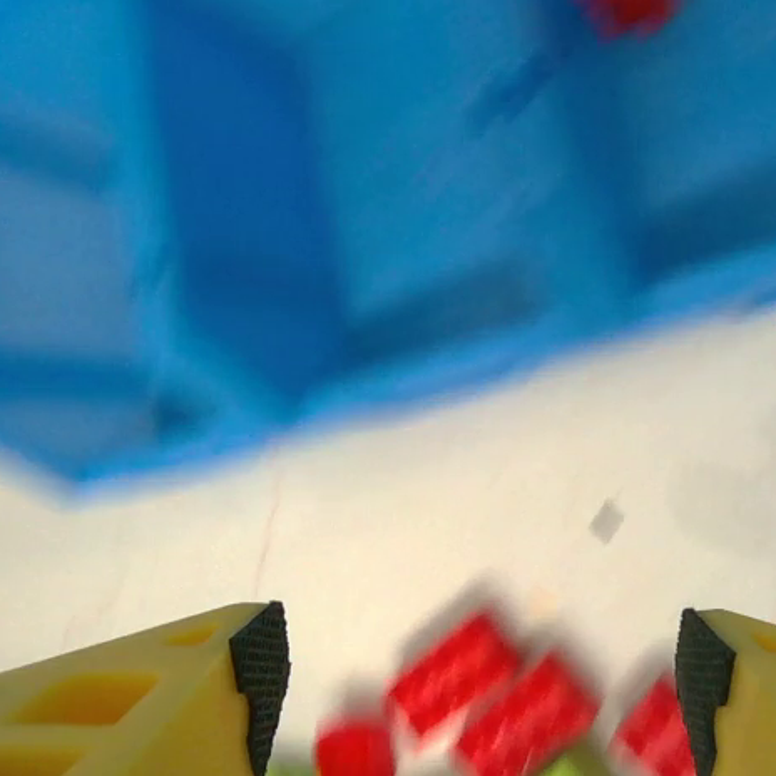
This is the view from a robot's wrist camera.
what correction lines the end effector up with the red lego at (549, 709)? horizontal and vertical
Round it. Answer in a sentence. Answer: To line the gripper up with the red lego at (549, 709), it should move 3 cm right and 16 cm down.
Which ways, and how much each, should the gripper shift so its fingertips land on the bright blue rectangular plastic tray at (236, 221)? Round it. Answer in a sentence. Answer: In the end effector's own frame, reaching the bright blue rectangular plastic tray takes a move of 11 cm left, 1 cm up and 22 cm forward.
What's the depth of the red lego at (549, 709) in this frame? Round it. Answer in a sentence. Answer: From where the picture was taken, the red lego at (549, 709) is about 27 cm away.
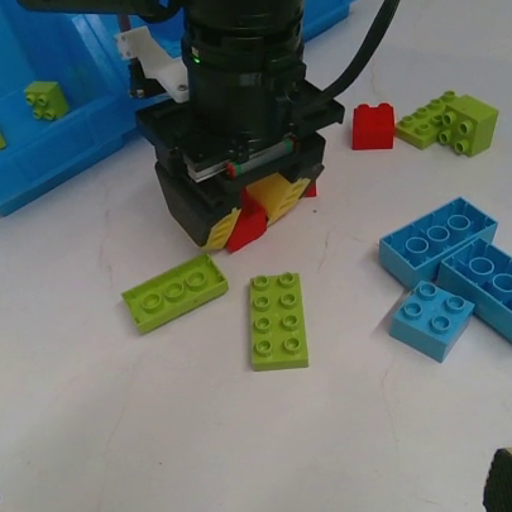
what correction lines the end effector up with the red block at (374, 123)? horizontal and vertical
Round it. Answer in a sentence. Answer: To line the gripper up with the red block at (374, 123), it should move 11 cm right and 2 cm up.
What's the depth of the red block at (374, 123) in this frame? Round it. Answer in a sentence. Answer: From where the picture was taken, the red block at (374, 123) is about 39 cm away.
